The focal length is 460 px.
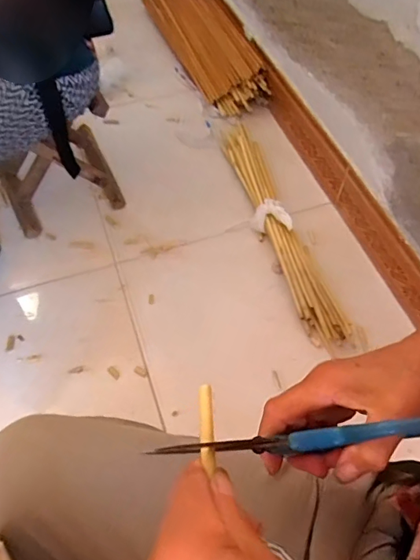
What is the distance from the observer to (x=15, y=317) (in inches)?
32.78

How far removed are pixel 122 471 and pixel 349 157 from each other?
0.73 meters

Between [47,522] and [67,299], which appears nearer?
[47,522]

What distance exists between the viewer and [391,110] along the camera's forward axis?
2.428ft

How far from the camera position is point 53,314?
2.758ft

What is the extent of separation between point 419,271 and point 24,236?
0.75 meters

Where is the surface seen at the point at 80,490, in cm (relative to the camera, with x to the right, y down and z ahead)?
(-9.3, 15.1, 33.5)

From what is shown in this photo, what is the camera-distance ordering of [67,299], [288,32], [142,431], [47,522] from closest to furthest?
[47,522]
[142,431]
[67,299]
[288,32]

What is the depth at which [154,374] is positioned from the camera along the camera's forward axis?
0.79m

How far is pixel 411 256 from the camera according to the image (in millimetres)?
789

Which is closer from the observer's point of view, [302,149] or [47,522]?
[47,522]

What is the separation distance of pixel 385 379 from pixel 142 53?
1152 millimetres

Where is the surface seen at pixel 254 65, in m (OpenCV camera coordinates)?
(0.104, -0.502, 1.064)

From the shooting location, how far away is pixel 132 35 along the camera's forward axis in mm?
1189

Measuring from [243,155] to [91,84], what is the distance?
0.37m

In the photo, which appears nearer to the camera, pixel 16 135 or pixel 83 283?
pixel 16 135

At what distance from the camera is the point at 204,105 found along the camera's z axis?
113.0 centimetres

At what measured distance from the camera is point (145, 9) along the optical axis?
1.29 meters

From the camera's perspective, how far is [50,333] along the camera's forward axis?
821mm

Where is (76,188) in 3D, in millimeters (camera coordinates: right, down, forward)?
(-285, -195, 979)

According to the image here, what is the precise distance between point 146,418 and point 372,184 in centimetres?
57.6

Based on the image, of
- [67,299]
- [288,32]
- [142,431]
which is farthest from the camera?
[288,32]

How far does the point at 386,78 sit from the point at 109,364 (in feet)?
2.16
